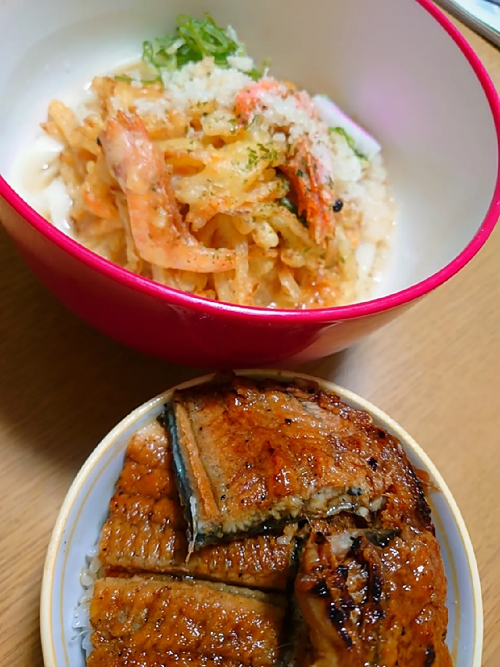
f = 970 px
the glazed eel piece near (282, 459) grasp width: 1.6 inches.
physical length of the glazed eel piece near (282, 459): 2.8 inches.
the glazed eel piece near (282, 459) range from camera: 10.6 inches.
